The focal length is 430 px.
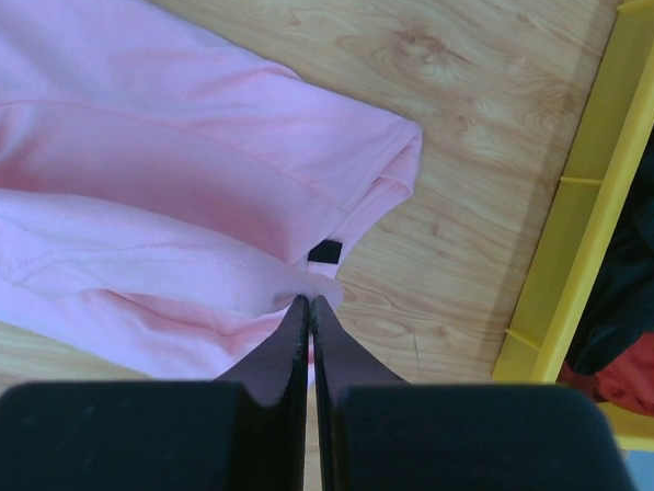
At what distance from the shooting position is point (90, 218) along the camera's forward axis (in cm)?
19.7

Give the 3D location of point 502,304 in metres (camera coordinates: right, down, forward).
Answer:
(0.142, 0.048, 0.348)

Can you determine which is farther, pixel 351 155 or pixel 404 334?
pixel 404 334

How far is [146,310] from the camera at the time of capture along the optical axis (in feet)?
0.83

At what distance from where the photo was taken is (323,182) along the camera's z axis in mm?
271

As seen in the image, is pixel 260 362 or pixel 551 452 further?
pixel 260 362

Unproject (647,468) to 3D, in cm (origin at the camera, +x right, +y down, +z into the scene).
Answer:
(33.0, 22.9, 44.1)

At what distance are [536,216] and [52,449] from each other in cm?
36.3

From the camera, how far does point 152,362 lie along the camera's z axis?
258 mm

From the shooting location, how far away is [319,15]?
10.19 inches

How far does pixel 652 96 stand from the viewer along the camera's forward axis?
264mm

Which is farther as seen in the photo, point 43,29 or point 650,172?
point 650,172

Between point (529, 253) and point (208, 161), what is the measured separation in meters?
0.26

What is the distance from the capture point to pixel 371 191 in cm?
28.3

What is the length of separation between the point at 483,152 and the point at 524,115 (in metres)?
0.04

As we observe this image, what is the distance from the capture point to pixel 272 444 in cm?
5.0

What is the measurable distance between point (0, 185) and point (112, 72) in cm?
8.7

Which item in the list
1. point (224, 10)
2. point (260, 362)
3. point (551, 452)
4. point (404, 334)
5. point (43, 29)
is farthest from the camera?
point (404, 334)

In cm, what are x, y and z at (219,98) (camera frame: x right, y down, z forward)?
(-6.3, -8.6, 24.6)

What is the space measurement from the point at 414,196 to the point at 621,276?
0.15 m

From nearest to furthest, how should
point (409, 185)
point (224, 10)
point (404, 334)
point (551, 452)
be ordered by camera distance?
1. point (551, 452)
2. point (224, 10)
3. point (409, 185)
4. point (404, 334)

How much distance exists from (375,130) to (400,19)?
0.249 ft

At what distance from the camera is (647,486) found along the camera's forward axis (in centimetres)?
44.4
